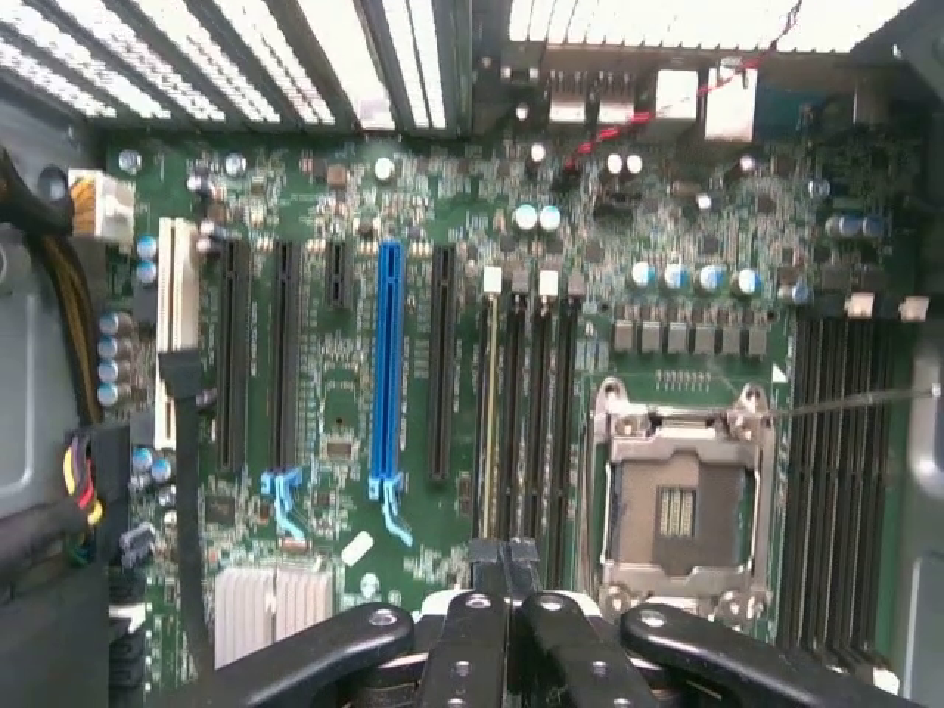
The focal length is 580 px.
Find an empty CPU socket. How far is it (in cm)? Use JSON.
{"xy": [679, 502], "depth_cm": 23.0}
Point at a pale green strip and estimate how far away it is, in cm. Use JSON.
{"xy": [490, 398], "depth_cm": 22.8}
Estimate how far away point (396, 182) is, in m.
0.229
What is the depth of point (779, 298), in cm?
23.0
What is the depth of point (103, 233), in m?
0.210
